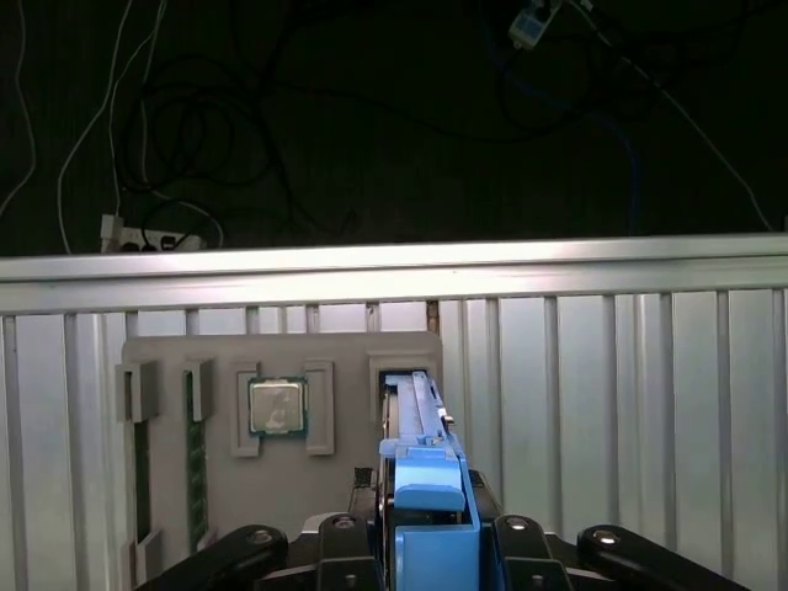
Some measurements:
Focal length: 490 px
> How far off is the processor chip from whoever took this picture? Report lengths in cm. No need to be exact. Answer in JSON.
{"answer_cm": 30}
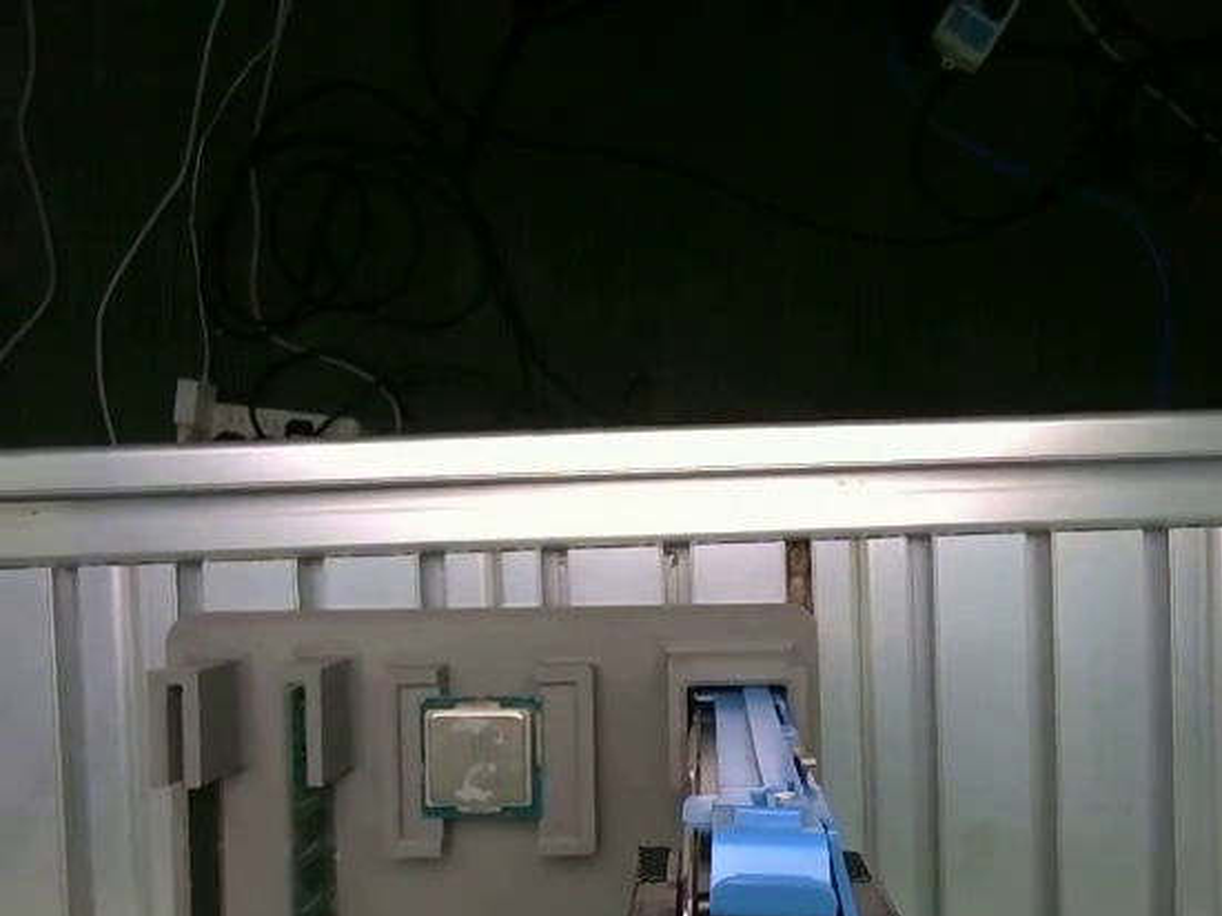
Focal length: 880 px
> How far off is the processor chip from whoever took this picture? Report lengths in cm. No need to be exact. Answer in JSON.
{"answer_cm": 27}
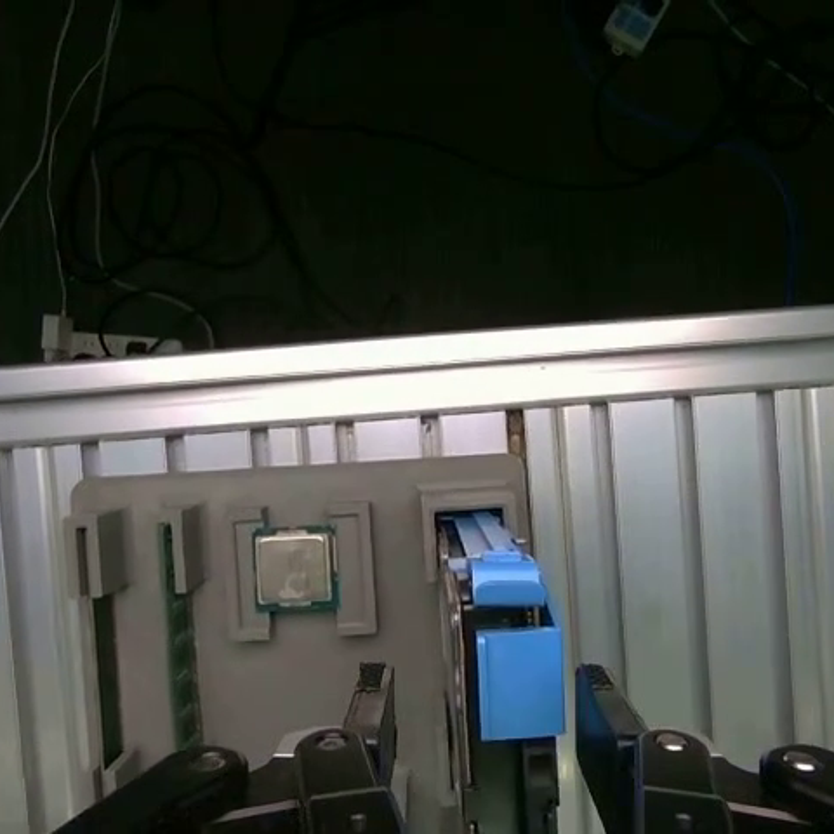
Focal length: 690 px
> How far off is the processor chip from whoever took this picture? Report lengths in cm. No need to be exact. Answer in JSON.
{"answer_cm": 30}
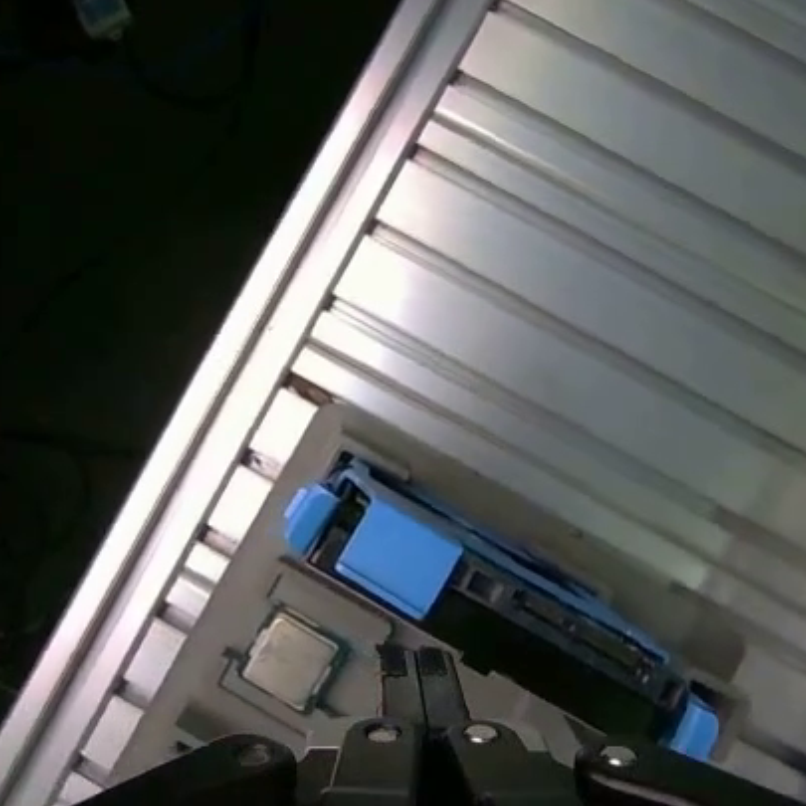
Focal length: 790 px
> How far off is the processor chip from whoever took this picture? Report lengths in cm. No need to be exact. Answer in JSON.
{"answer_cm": 33}
